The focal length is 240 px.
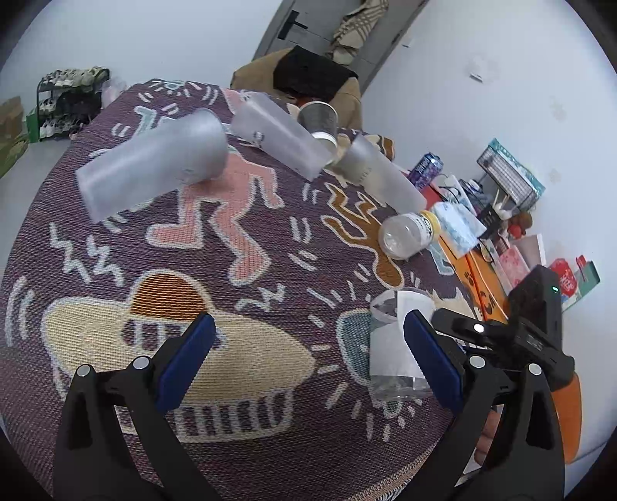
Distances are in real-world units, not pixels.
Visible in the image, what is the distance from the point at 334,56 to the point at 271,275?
1659 mm

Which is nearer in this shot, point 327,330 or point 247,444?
point 247,444

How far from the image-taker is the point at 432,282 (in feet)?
1.18

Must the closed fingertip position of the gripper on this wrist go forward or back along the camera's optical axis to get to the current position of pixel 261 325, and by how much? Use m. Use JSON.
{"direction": "forward", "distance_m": 0.062}

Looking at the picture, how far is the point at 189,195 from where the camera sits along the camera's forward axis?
23.9 centimetres

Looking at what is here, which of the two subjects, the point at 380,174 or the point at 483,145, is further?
the point at 483,145

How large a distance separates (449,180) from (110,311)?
3.278ft

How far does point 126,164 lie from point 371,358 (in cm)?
29.7

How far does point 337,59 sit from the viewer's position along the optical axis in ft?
4.05

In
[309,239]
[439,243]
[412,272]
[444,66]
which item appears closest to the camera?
[309,239]

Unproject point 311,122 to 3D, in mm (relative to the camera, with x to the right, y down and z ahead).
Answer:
(4, -232, 399)

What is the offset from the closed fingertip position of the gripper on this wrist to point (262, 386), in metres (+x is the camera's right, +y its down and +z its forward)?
(-0.036, 0.074, 0.030)

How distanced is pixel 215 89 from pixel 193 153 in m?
0.31

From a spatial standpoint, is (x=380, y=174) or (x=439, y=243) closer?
(x=380, y=174)

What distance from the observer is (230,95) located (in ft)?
1.30

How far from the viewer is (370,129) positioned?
154.0 cm

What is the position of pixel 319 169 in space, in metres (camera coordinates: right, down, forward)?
(0.018, -0.128, 0.377)

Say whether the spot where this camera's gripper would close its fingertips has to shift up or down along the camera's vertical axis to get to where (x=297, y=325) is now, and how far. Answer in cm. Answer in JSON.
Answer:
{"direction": "down", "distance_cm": 3.6}

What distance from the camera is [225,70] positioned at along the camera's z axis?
122.4cm

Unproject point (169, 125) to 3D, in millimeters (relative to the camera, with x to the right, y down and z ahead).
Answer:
(-140, -122, 185)

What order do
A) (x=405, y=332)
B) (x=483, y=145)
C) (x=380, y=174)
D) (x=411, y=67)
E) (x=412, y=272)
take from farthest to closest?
1. (x=411, y=67)
2. (x=483, y=145)
3. (x=380, y=174)
4. (x=412, y=272)
5. (x=405, y=332)

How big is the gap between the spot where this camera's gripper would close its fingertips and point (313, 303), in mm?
102

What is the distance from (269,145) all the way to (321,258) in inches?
7.65

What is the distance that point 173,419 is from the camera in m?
0.11

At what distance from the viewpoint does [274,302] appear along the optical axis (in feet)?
0.69

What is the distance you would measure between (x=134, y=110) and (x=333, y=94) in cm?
79.4

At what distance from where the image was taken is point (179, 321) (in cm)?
16.0
